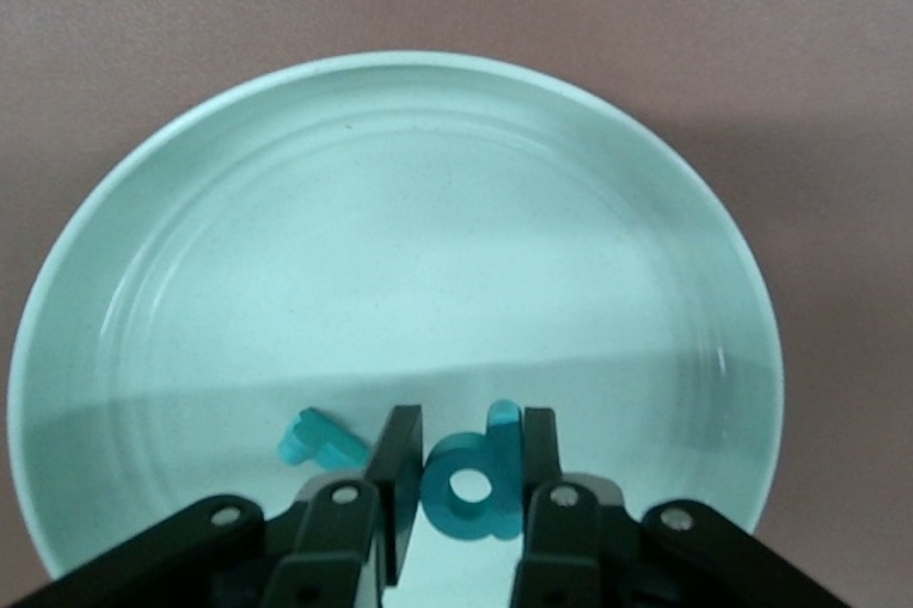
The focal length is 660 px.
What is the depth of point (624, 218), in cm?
18.5
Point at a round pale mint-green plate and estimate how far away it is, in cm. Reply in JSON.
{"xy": [361, 235], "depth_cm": 18.2}
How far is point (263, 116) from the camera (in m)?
0.160
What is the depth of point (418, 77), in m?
0.160
